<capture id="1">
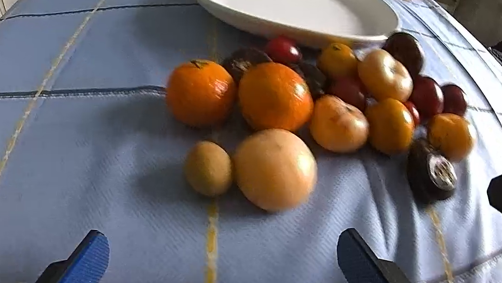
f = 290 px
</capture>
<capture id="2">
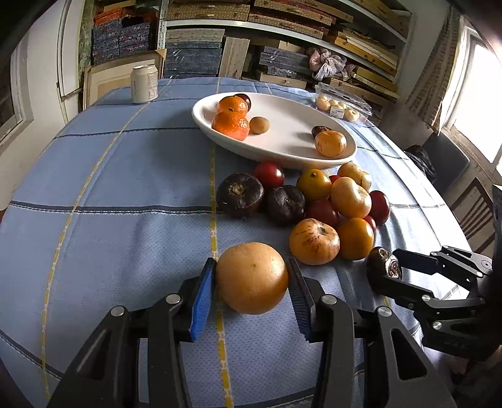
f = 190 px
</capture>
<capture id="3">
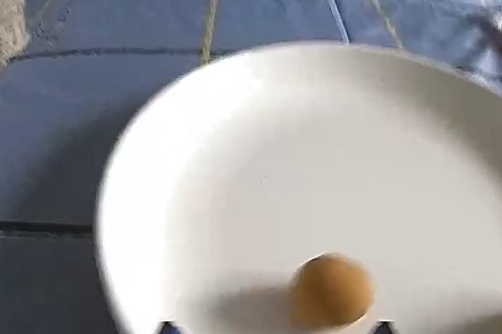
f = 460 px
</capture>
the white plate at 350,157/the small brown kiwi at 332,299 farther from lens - The white plate.
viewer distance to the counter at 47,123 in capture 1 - 7 inches.
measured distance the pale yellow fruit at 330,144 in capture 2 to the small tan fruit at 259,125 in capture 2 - 4 inches.
